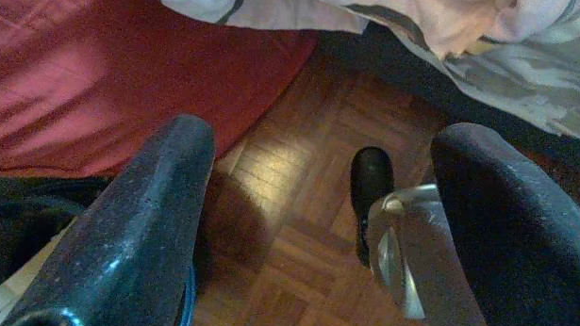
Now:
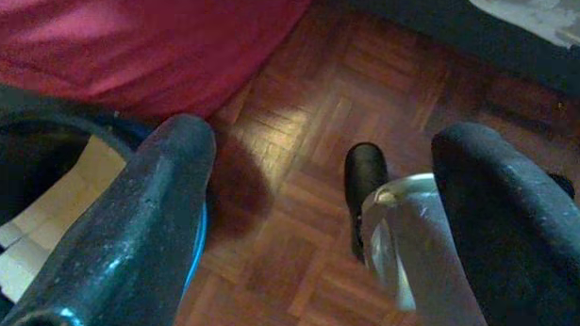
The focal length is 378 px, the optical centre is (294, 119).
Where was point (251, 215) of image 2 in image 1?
[244, 267]
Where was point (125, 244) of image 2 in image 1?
on the gripper
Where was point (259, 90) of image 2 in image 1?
[255, 144]
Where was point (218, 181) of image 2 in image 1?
[211, 233]
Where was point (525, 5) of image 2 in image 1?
[516, 99]
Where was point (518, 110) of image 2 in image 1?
hidden
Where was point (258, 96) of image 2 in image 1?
[254, 150]
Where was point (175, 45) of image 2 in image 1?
hidden
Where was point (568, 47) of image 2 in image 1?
[558, 135]
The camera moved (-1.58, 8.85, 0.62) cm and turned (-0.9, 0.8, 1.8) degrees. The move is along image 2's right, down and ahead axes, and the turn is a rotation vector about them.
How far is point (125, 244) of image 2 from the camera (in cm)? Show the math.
Same point in image 1: it moves with the camera, so can't triangulate
Depth: about 5.7 cm
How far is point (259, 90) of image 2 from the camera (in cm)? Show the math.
Same point in image 1: (255, 144)
Lens distortion: small
Corrected for the turn = (255, 144) rotated by (0.9, -0.8, -1.8) degrees = (250, 139)
Disparity in y = 139 - 90 = 49 px
Pixels from centre = 139 - 119 = 20 px
Depth = (focal length * move down - pixels from centre * move ahead) / disparity = (378 * 8.85 - 20 * 0.62) / 49 = (3345.3 - 12.4) / 49 = 3332.9 / 49 = 68.0 cm
